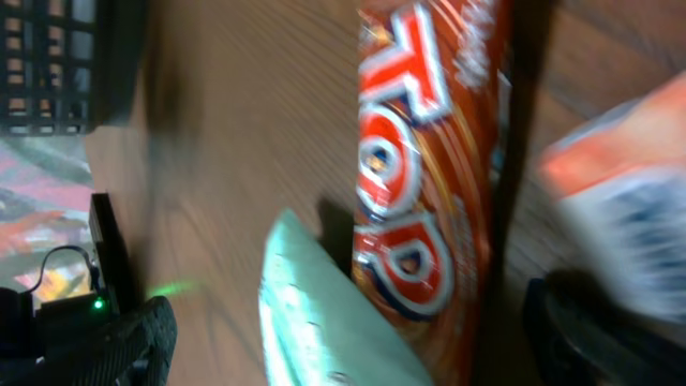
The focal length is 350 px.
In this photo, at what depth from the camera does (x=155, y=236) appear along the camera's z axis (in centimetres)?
35.3

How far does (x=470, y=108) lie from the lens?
0.088 meters

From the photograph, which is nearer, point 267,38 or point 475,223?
point 475,223

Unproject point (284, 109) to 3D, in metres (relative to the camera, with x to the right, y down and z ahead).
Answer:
(-0.029, -0.043, 0.182)

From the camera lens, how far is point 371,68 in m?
0.102

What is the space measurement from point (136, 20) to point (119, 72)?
60 mm

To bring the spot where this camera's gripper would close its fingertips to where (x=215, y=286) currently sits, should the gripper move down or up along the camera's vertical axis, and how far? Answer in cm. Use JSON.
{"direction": "down", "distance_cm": 3.4}

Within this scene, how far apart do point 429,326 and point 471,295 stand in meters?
0.015

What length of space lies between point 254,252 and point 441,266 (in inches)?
5.39

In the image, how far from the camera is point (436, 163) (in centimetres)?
9.3

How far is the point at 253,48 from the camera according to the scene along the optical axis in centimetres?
20.3

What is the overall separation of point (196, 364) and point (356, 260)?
0.239 m

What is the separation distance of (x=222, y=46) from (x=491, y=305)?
22.1 centimetres

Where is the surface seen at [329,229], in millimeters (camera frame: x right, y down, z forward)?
(-5, 18, 159)

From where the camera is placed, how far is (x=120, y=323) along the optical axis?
0.238ft

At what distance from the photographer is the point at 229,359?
0.777 feet

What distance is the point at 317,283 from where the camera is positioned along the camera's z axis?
0.384 ft

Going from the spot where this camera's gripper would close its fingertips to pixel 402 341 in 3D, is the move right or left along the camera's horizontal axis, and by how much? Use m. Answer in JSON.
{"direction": "right", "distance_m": 0.019}

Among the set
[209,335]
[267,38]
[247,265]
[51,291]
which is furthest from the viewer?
[51,291]

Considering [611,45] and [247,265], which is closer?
[611,45]

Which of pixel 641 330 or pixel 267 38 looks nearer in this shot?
pixel 641 330

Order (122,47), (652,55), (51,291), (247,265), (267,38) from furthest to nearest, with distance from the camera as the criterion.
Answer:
(51,291) → (122,47) → (247,265) → (267,38) → (652,55)

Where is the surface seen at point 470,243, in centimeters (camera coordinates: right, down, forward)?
(3.7, 1.5, 9.7)

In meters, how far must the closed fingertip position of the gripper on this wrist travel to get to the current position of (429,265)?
0.030

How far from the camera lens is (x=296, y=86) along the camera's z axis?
0.570 ft

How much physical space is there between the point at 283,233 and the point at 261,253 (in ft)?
0.230

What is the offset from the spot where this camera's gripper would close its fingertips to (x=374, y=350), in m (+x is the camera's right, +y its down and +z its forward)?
(0.010, 0.011, 0.005)
